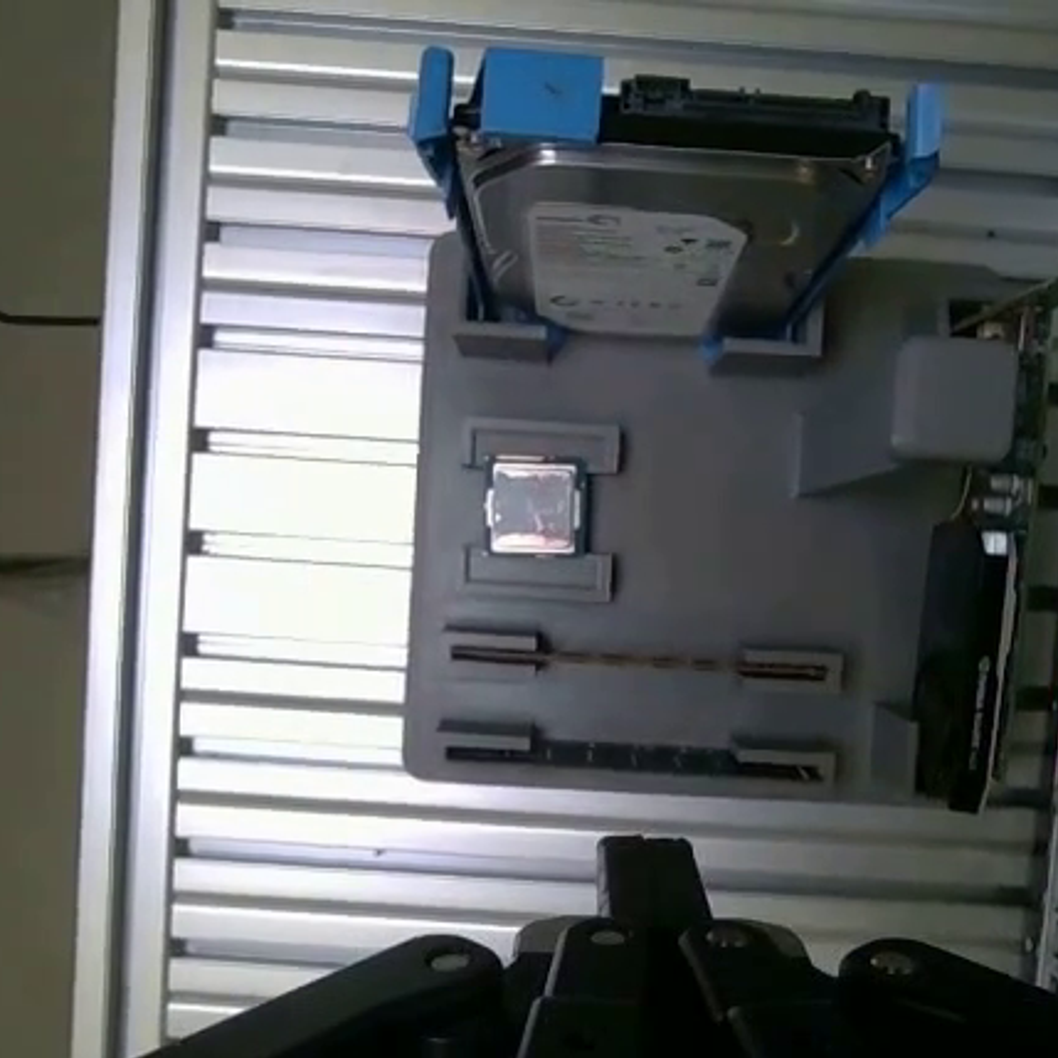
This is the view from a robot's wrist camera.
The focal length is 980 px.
I need the width of the processor chip near (533, 494).
Options: 17 centimeters | 2 centimeters | 8 centimeters | 3 centimeters
3 centimeters
ok so the hard drive near (664, 208) and the processor chip near (533, 494), which one is further away from the camera in this shot
Options: the processor chip | the hard drive
the processor chip
Q: distance between the hard drive near (664, 208) and the processor chip near (533, 494)?
Options: 43 centimeters | 24 centimeters | 78 centimeters | 13 centimeters
13 centimeters
